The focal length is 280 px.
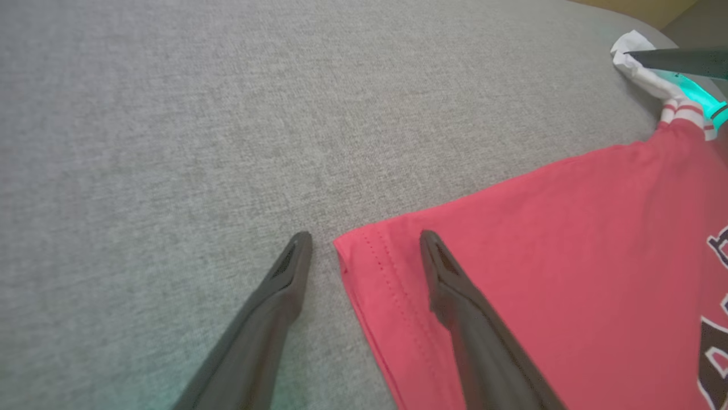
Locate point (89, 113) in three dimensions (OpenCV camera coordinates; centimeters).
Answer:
(-11.1, -4.2, 10.7)

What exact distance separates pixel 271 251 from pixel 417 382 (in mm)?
70

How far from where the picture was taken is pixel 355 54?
0.155m

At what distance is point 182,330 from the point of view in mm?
87

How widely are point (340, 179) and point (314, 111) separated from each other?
38 mm

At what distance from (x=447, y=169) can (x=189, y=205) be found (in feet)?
0.372

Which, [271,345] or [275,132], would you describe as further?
[275,132]

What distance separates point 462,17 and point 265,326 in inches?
9.54

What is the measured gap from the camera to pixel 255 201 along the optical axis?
4.27 inches

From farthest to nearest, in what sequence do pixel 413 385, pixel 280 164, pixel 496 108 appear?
pixel 496 108
pixel 280 164
pixel 413 385

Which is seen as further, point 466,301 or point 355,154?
point 355,154

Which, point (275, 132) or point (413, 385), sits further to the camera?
point (275, 132)

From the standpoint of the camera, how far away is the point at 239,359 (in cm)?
6.0

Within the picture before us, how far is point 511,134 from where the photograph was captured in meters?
0.160

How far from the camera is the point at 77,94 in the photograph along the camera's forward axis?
10.9 cm

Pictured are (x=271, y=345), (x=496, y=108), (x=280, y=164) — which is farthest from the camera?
(x=496, y=108)

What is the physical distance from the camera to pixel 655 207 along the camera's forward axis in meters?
0.168

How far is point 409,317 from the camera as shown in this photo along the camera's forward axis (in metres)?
0.105

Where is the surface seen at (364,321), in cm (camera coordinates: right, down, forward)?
(0.0, 3.7, 10.1)

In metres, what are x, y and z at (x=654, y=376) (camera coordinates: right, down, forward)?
(0.137, 0.075, 0.123)

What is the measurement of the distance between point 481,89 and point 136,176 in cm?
18.2

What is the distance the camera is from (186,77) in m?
0.124

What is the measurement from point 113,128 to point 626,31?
0.479 meters
